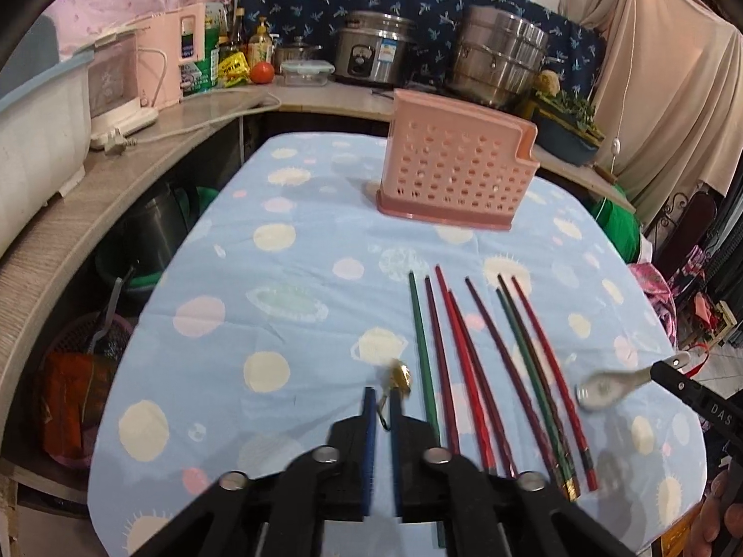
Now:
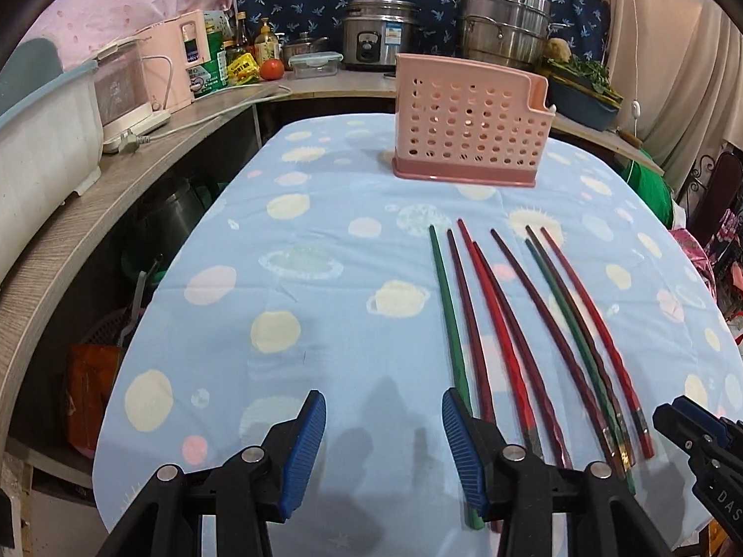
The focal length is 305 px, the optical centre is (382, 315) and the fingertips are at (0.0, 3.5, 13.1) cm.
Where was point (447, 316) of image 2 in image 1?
[422, 364]
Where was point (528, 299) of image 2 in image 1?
[495, 349]
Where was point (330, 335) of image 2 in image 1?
[317, 379]
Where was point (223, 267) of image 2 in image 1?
[211, 298]
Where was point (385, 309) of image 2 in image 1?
[367, 356]
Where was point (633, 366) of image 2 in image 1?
[584, 410]
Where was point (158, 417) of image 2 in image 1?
[155, 448]
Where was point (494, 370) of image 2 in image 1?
[461, 415]
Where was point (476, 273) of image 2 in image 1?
[450, 323]
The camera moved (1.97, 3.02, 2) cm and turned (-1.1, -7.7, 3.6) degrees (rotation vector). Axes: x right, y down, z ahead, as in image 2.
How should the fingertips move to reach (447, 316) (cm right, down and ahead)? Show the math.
Match in image 1: (422, 364)
Lens distortion: small
With the camera's turn undone = (422, 364) rotated by (1.1, 7.7, -3.6) degrees = (467, 355)
Disparity in y = 355 - 316 = 39 px
Pixels from centre = 355 - 315 = 40 px
Depth = (focal length * move down - pixels from centre * move ahead) / disparity = (305 * 3.02 - 40 * 2) / 39 = (921.1 - 80) / 39 = 841.1 / 39 = 21.6 cm
Right of the camera = (x - centre x) * depth / focal length = (447 - 382) * 21.6 / 305 = 4.6 cm
Down from the camera = (y - centre y) * depth / focal length = (316 - 315) * 21.6 / 305 = 0.1 cm
Offset = (right, down, depth) - fingertips = (4.6, 0.1, 21.6) - (0.0, 3.5, 13.1) = (4.6, -3.4, 8.5) cm
Would closing now pinch that exact spot? no
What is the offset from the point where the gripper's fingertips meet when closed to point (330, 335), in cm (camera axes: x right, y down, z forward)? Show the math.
Match in image 1: (317, 379)
Lens distortion: small
With the camera's turn undone = (317, 379) rotated by (1.1, 7.7, -3.6) degrees = (363, 374)
Disparity in y = 374 - 335 = 39 px
Pixels from centre = 374 - 315 = 59 px
Depth = (focal length * move down - pixels from centre * move ahead) / disparity = (305 * 3.02 - 59 * 2) / 39 = (921.1 - 118) / 39 = 803.1 / 39 = 20.6 cm
Right of the camera = (x - centre x) * depth / focal length = (330 - 382) * 20.6 / 305 = -3.5 cm
Down from the camera = (y - centre y) * depth / focal length = (335 - 315) * 20.6 / 305 = 1.4 cm
Offset = (right, down, depth) - fingertips = (-3.5, 1.4, 20.6) - (0.0, 3.5, 13.1) = (-3.5, -2.1, 7.5) cm
Would closing now pinch that exact spot? no
